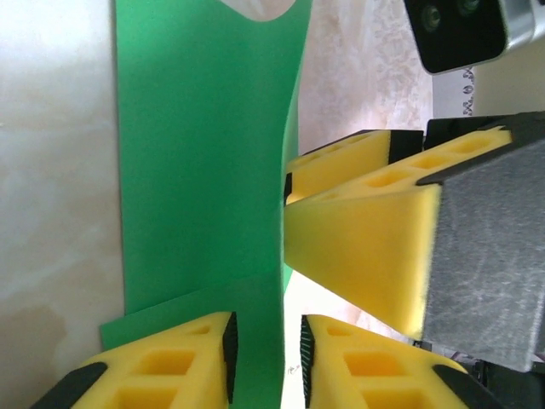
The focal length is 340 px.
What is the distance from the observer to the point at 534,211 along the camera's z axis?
7.1 centimetres

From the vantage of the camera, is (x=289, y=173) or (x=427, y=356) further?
(x=289, y=173)

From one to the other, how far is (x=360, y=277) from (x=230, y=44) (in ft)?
0.269

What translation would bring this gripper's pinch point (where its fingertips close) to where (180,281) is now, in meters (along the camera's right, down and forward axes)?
(-0.026, -0.013, 0.002)

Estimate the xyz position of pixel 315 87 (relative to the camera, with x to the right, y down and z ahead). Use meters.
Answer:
(0.026, -0.063, 0.177)

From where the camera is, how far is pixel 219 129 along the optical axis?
4.03 inches

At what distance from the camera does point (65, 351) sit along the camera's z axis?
7.5cm

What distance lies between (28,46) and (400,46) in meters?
0.347

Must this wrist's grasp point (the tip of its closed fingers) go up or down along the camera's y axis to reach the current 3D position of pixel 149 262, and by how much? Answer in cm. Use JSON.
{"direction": "up", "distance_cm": 1.9}

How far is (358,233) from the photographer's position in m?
0.077

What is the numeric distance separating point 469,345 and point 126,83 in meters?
0.105

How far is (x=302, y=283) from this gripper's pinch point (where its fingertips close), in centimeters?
7.9

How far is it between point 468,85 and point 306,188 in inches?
21.47

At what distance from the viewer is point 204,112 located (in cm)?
10.1

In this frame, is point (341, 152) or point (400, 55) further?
point (400, 55)

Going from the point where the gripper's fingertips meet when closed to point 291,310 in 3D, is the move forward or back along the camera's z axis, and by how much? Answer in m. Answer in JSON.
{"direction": "forward", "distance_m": 0.068}

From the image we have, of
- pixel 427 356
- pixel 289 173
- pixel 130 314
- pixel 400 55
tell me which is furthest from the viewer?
pixel 400 55

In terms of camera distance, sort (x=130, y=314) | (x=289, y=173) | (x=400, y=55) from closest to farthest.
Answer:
(x=130, y=314) → (x=289, y=173) → (x=400, y=55)

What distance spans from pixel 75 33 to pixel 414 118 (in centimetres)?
39.5

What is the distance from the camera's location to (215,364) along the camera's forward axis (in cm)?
7.0

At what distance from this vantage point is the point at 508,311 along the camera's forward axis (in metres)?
0.076

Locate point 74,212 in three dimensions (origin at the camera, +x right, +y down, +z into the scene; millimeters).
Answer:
(-44, 1, 76)

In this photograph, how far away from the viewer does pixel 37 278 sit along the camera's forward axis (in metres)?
0.070

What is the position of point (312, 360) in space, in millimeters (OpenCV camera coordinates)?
(11, 36, 78)

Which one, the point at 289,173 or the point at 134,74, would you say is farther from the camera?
the point at 289,173

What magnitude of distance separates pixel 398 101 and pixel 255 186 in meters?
0.286

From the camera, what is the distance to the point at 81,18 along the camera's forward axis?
0.076 m
